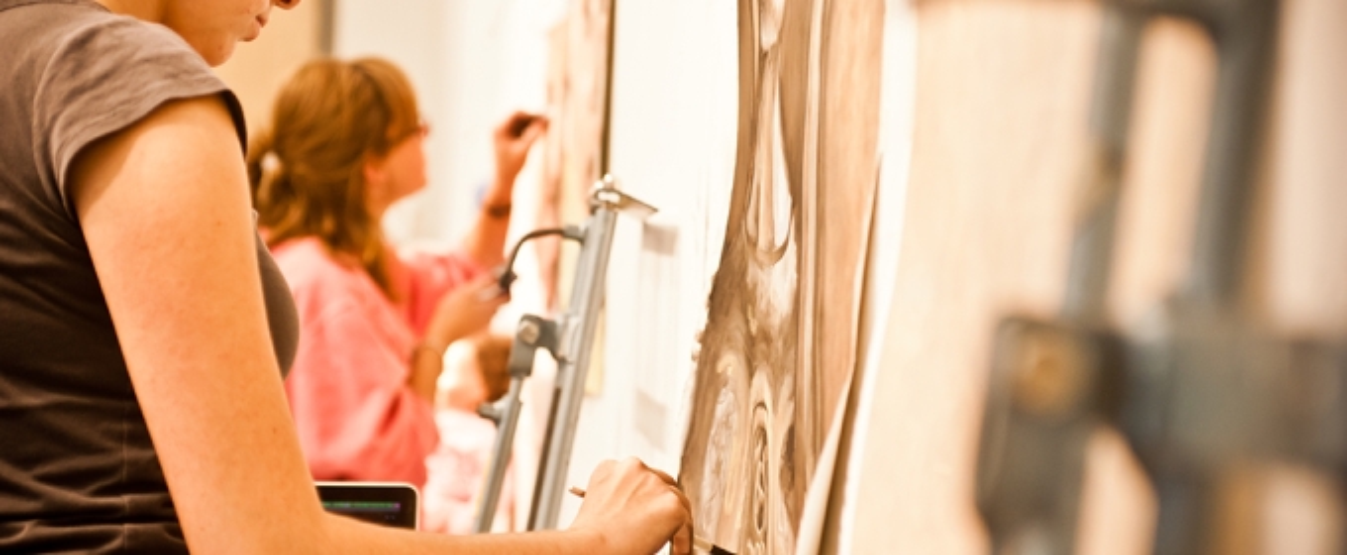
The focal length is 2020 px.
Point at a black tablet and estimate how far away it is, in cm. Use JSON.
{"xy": [373, 502], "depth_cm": 250.8}
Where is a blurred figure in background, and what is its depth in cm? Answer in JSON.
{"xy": [363, 274], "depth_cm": 361.2}
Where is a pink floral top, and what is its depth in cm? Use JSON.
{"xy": [363, 361], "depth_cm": 347.3}
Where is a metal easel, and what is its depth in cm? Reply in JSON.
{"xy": [563, 351], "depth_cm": 254.7}
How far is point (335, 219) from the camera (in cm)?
362.3
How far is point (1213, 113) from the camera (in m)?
1.71
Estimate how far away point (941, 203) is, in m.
1.87
